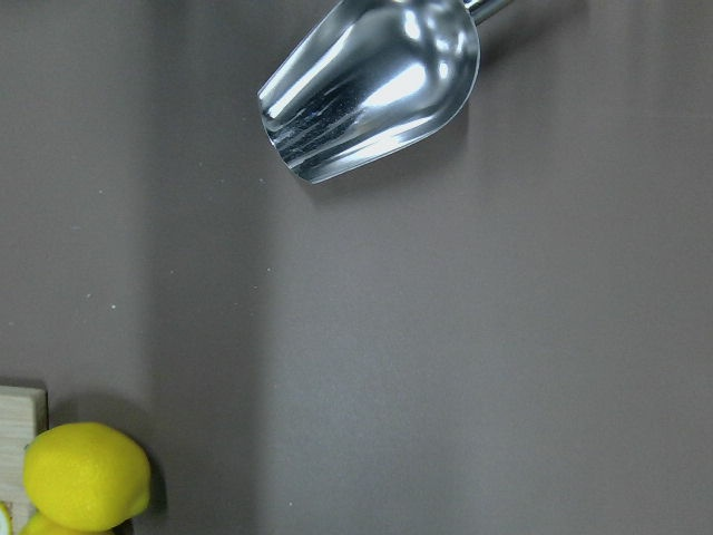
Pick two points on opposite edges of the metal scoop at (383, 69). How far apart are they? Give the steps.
Physical span ≈ 14.5 cm
Edges: (263, 121), (476, 29)
Apparent span = sqrt((476 - 263)^2 + (121 - 29)^2) = 232 px
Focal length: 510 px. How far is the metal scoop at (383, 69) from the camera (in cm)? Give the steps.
Distance from the camera = focal length * physical span / apparent span = 510 * 14.5 / 232 = 31.9 cm
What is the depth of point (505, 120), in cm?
35.2
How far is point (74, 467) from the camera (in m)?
0.338
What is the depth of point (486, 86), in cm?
35.0
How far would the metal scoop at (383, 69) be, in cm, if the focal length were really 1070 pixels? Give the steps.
Distance from the camera = focal length * physical span / apparent span = 1070 * 14.5 / 232 = 66.9 cm
